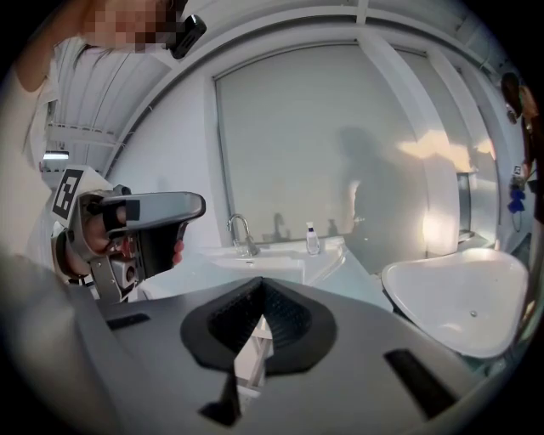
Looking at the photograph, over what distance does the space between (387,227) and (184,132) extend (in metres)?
1.665

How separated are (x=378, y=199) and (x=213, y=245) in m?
1.150

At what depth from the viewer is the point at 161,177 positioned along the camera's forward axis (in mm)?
992

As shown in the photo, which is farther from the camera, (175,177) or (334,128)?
(175,177)

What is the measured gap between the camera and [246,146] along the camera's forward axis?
86.2 centimetres

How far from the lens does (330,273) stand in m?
0.403

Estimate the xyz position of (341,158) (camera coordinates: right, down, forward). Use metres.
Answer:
(0.453, -0.366, 0.695)

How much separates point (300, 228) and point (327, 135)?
635mm

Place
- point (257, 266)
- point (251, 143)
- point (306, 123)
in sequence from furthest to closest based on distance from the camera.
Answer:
1. point (251, 143)
2. point (306, 123)
3. point (257, 266)

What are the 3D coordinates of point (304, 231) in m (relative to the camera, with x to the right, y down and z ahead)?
(0.236, 0.092, 0.811)

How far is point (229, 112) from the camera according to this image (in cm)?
86.9

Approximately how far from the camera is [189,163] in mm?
865

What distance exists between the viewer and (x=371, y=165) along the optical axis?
2.110 feet

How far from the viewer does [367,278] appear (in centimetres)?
30.8

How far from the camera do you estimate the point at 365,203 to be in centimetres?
68.2

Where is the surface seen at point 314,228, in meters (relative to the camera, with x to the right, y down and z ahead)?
(0.293, 0.069, 0.793)

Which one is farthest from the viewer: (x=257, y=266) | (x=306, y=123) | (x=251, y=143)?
(x=251, y=143)

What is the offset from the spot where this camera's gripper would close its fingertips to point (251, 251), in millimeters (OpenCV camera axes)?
(-87, 138, 585)

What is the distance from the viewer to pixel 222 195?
91.8 centimetres

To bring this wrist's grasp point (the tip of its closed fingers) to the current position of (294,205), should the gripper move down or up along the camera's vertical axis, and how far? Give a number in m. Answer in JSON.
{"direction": "up", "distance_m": 0.131}

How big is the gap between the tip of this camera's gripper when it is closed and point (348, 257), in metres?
0.490

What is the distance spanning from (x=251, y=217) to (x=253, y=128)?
65.3cm

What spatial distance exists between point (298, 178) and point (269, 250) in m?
0.475

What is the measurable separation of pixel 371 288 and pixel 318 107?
103.1 cm

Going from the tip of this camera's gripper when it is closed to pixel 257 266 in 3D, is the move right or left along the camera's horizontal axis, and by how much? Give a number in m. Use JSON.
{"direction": "left", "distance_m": 0.050}

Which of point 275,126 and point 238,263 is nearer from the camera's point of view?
point 238,263

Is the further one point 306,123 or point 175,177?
point 175,177
